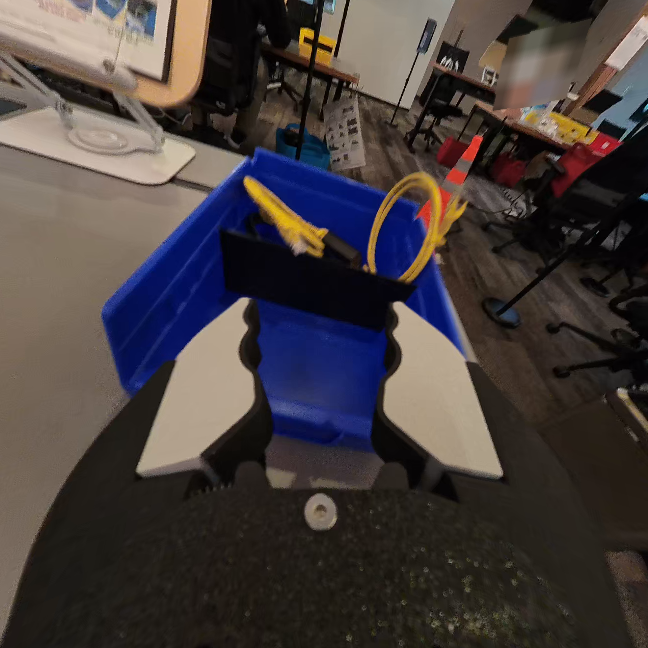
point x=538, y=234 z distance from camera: 243.2 cm.
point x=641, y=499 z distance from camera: 80.8 cm.
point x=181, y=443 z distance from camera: 6.4 cm.
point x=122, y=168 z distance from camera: 38.9 cm.
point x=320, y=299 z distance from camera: 29.5 cm.
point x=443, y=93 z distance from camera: 351.0 cm.
